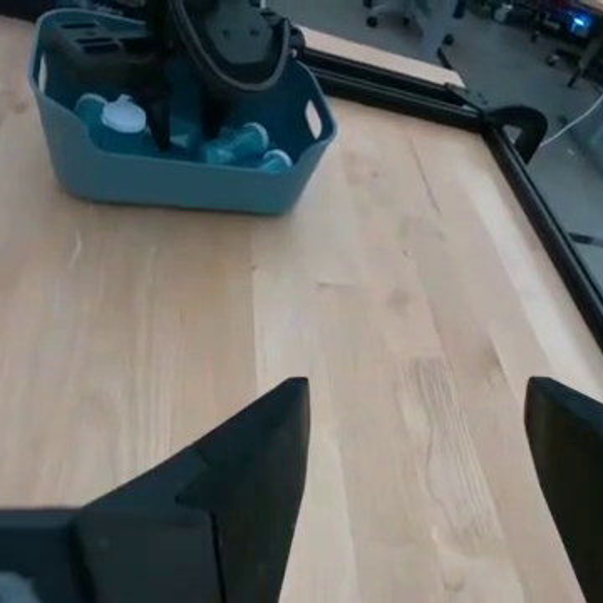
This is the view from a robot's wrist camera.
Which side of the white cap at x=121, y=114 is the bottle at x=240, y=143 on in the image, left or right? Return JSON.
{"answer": "right"}
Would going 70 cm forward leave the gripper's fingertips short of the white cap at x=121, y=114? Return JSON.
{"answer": false}
